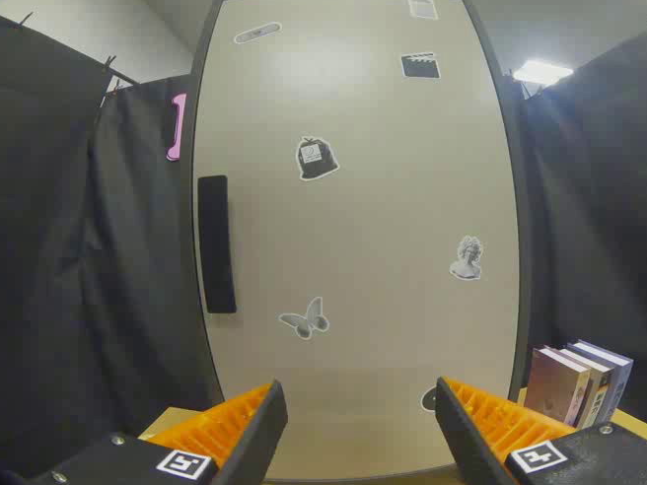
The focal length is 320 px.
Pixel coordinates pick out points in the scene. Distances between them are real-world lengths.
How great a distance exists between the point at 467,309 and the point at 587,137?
0.839 metres

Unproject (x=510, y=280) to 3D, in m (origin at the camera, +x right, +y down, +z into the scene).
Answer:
(0.206, 0.049, 0.315)

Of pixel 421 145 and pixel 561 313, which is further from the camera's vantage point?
pixel 561 313

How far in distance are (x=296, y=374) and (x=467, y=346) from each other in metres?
0.191

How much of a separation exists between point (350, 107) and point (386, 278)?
0.668 ft

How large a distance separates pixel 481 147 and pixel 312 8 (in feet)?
0.953

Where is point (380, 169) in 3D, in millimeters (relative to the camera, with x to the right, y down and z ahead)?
(55, -84, 309)

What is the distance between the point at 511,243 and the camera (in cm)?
31.2

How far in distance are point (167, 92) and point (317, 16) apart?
3.666ft

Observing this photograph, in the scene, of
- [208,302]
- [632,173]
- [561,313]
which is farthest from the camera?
[561,313]

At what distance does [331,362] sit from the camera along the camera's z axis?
318mm

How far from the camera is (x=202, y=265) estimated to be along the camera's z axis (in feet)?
0.981

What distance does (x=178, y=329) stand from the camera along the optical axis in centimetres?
103.8

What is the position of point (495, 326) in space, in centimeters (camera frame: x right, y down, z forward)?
(19.2, 11.0, 31.7)

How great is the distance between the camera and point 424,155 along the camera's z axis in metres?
0.308

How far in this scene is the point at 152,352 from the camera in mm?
1016

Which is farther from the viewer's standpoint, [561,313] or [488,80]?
[561,313]

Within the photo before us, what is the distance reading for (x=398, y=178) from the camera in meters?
0.309

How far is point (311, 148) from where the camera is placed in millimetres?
308

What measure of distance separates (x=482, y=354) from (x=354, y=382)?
15.2 cm

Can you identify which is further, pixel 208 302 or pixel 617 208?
pixel 617 208

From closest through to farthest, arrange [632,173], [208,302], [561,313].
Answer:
1. [208,302]
2. [632,173]
3. [561,313]

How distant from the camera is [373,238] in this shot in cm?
31.2
